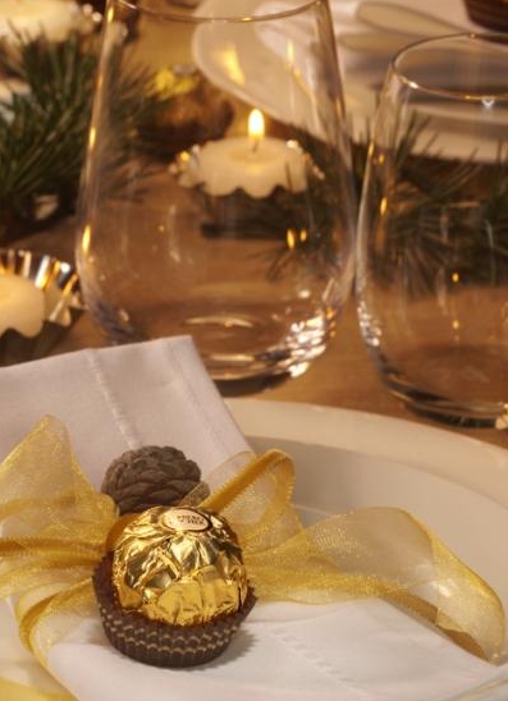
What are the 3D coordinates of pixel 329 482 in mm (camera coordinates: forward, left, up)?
(555, -25, -45)

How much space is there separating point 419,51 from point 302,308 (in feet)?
0.34

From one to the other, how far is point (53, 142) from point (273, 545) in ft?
1.29

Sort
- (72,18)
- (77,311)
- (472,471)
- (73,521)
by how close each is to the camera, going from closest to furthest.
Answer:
(73,521), (472,471), (77,311), (72,18)

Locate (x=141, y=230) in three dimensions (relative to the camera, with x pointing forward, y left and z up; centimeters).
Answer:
(61, 4, 4)

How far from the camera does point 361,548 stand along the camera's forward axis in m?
0.48

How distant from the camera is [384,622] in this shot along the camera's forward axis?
45cm

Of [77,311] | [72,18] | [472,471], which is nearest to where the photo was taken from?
[472,471]

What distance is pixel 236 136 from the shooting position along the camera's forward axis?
1.88 ft

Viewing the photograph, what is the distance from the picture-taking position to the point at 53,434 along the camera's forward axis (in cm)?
50

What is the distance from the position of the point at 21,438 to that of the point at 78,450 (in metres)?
0.02

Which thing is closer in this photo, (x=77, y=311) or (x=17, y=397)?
(x=17, y=397)

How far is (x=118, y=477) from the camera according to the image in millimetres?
495

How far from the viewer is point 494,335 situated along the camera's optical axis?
2.09 ft

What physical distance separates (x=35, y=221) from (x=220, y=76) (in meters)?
0.28

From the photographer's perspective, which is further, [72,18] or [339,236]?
[72,18]

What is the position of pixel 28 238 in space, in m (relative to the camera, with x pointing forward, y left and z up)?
(0.83, 0.11, 0.06)

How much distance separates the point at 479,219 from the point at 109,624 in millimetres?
241

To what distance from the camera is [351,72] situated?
2.86ft

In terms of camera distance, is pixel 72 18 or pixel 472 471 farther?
pixel 72 18

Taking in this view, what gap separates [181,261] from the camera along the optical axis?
2.01 ft

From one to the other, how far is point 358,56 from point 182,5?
8.7 inches

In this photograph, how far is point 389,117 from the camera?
1.99 ft
